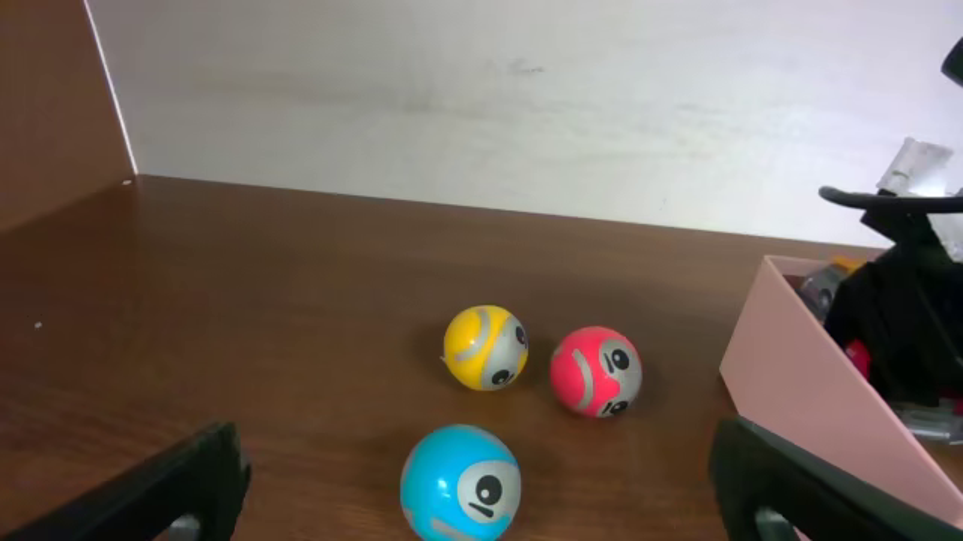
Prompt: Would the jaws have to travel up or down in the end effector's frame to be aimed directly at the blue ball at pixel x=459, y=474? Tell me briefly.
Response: It's down in the gripper's frame.

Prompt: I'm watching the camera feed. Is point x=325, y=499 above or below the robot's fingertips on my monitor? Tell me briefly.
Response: Point x=325, y=499 appears below the robot's fingertips in the shot.

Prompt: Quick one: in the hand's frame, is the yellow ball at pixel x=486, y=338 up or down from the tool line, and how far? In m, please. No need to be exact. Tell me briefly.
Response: Shift 0.11 meters down.

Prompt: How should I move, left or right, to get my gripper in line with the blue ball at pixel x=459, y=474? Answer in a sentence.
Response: The side of the gripper that the blue ball at pixel x=459, y=474 is on is the left.

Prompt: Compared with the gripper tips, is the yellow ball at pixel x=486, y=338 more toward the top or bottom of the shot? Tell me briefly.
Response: The yellow ball at pixel x=486, y=338 is closer to the top edge than the gripper tips.

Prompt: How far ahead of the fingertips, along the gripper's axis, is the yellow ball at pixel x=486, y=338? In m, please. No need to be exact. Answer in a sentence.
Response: Along where the gripper points, the separation between its tips and the yellow ball at pixel x=486, y=338 is 0.20 meters.

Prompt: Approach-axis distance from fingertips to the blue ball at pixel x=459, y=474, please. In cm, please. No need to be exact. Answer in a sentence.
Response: Moving straight along its axis, the tool tip reaches the level of the blue ball at pixel x=459, y=474 after 9 centimeters.

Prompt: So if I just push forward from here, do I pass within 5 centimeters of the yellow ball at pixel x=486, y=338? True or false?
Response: false

